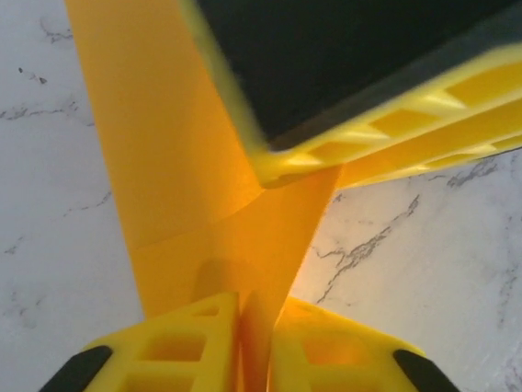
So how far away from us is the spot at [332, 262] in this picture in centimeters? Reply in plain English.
From the lens, the spot at [332, 262] is about 10.5 cm away.

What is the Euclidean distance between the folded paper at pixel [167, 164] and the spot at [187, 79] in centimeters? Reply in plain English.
Going straight from the folded paper at pixel [167, 164] to the spot at [187, 79] covers 3.1 cm.

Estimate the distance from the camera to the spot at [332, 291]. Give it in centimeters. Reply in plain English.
The depth at the spot at [332, 291] is 10.2 cm.

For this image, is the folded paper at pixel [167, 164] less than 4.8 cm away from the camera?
no

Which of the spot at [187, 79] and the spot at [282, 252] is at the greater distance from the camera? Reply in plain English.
As for the spot at [187, 79] and the spot at [282, 252], the farther away is the spot at [187, 79].

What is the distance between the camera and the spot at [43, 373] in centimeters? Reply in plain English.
The spot at [43, 373] sits 9.8 cm from the camera.

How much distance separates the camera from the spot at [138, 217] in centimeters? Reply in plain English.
The camera is separated from the spot at [138, 217] by 10.9 cm.

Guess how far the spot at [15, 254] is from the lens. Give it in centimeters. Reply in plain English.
The estimated depth of the spot at [15, 254] from the camera is 10.7 cm.

